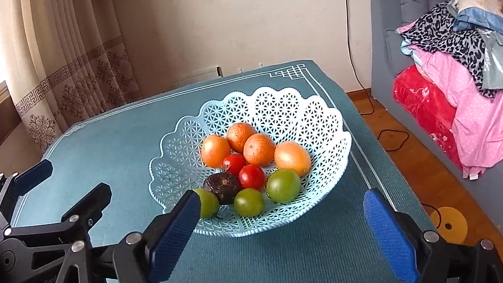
1. how far away is the pale blue lattice basket from the camera in this shot
A. 12 inches
B. 24 inches
A
2. how far away is the yellow stool from the camera in this shot
A. 15 inches
B. 9 inches
C. 6 inches
D. 25 inches
D
3. how far away is the green fruit at (283, 185) from the camera in this shot
A. 16 inches
B. 8 inches
C. 4 inches
B
4. how far away is the big orange at (259, 148) from the camera in this shot
A. 6 inches
B. 10 inches
B
5. I'm wondering whether the green fruit at (283, 185) is less wide than 3.2 inches.
A. No
B. Yes
B
